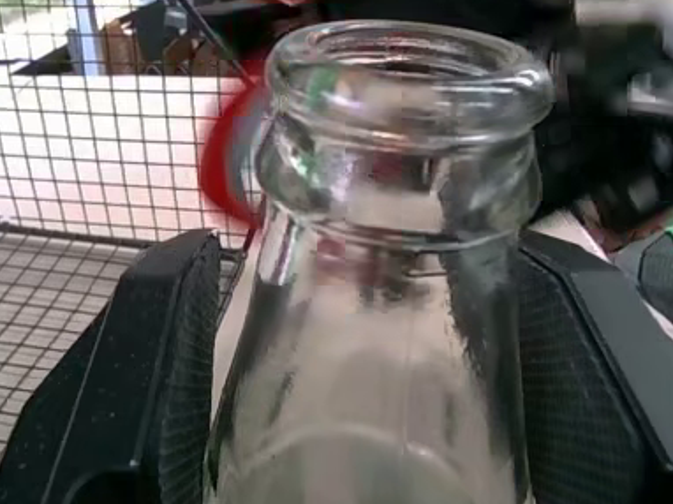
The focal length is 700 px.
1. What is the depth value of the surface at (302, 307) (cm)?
8.4 cm
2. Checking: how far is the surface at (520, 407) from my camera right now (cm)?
8.6 cm
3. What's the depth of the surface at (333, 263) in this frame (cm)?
8.1 cm
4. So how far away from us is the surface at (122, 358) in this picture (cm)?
7.0 cm
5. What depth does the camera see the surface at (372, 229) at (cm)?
7.8 cm
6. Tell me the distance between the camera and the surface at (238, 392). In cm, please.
8.8 cm
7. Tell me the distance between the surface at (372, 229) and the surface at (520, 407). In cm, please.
2.9 cm
